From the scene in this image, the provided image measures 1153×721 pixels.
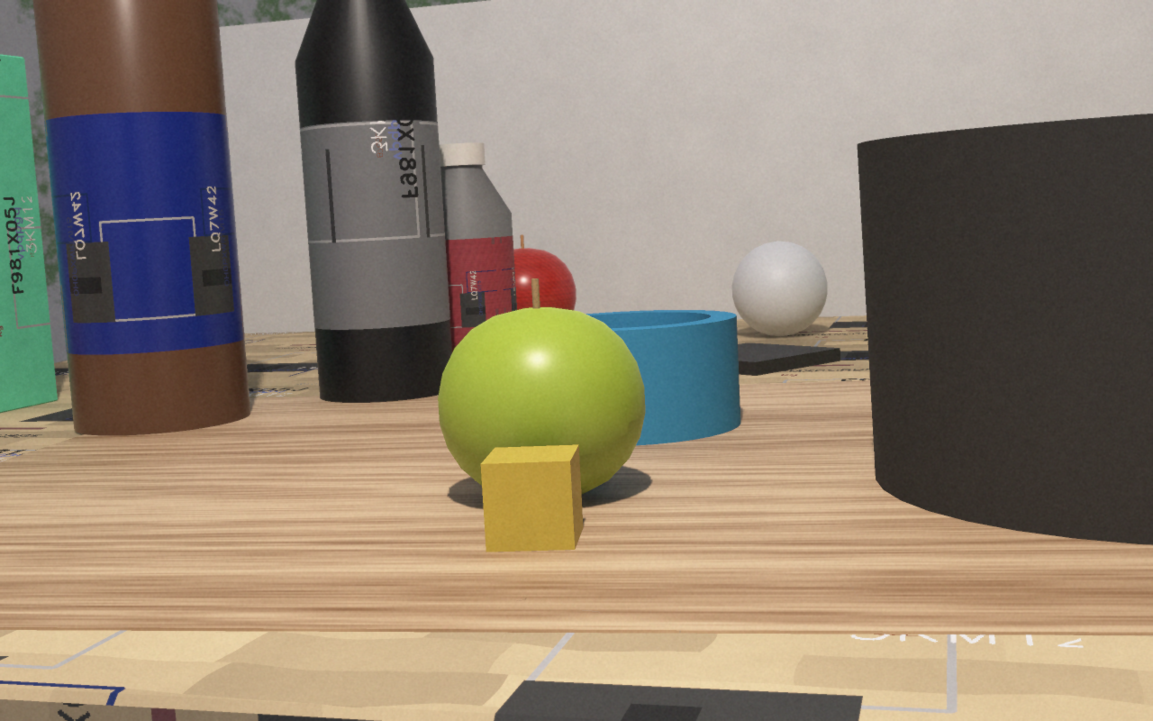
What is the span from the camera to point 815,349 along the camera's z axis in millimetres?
804

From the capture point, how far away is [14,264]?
781 millimetres

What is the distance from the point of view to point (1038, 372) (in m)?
0.374

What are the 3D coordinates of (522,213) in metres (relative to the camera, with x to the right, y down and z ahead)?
(-0.047, -0.127, 1.161)

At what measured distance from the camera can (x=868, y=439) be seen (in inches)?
21.28

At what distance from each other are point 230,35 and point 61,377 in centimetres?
40.8

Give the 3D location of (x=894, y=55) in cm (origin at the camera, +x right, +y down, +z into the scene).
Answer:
(25.2, -24.2, 106.3)

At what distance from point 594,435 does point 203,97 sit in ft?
1.098

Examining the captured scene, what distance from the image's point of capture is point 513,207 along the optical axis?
1.162 metres

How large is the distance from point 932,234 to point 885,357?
2.02 inches

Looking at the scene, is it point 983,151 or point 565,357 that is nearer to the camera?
point 983,151

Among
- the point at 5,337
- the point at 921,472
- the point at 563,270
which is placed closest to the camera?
the point at 921,472

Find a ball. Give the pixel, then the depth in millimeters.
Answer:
[779,288], 930 millimeters

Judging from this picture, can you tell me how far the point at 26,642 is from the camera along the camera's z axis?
0.332 metres

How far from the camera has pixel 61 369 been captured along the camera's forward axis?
100.6cm

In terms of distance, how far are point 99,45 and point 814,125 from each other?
61.8cm

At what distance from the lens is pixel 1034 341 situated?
0.373m

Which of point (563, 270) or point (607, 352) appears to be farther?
point (563, 270)
